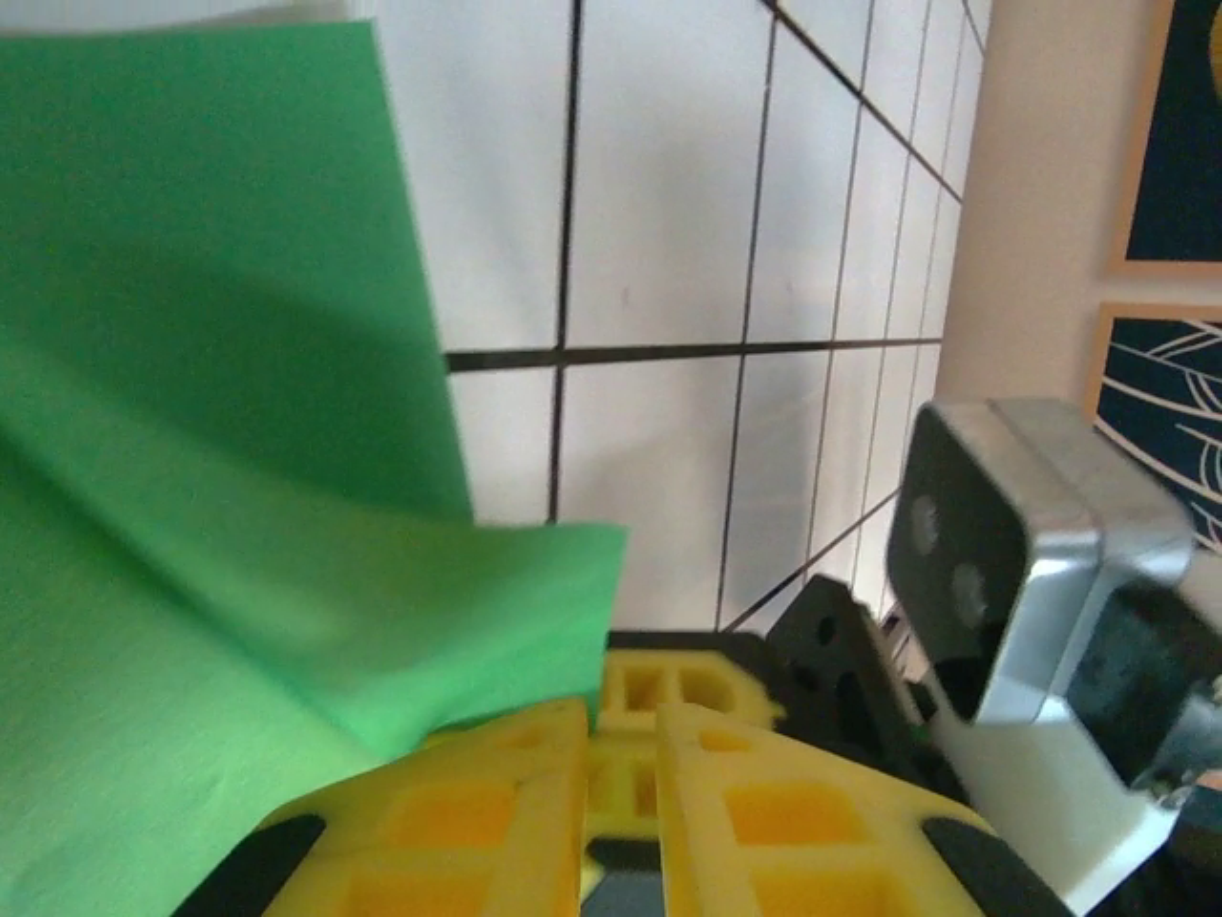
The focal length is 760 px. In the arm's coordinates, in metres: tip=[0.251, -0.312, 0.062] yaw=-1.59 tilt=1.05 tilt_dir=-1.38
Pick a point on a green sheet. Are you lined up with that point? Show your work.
Green sheet: pixel (252, 597)
Spot straight below the gripper: (396, 656)
Error right in the image ≈ -0.014 m
Error up in the image ≈ 0.013 m
Image right, in the arm's axes = (cos(yaw), sin(yaw)) = (cos(-1.59), sin(-1.59)) = (-0.019, -1.000)
Image up, in the arm's axes = (-sin(yaw), cos(yaw)) = (1.000, -0.019)
Move = error right · image right + error up · image up = -0.014 · (-0.019, -1.000) + 0.013 · (1.000, -0.019) = (0.013, 0.014) m
Target = tip + move = (0.251, -0.312) + (0.013, 0.014) = (0.264, -0.298) m
Length of the move = √(0.013² + 0.014²) = 0.019 m
Lined up (within 0.02 m)? 0.019 < 0.02, so yes
